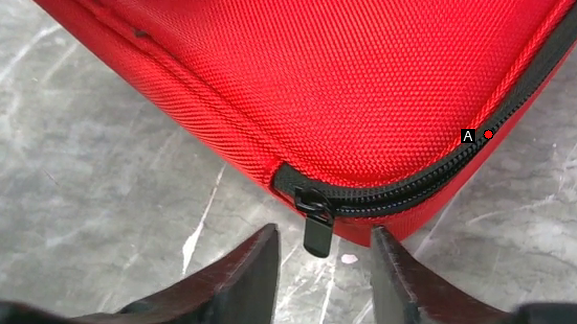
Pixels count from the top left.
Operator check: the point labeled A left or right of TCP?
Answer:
right
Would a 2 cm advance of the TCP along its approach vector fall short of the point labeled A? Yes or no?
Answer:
no
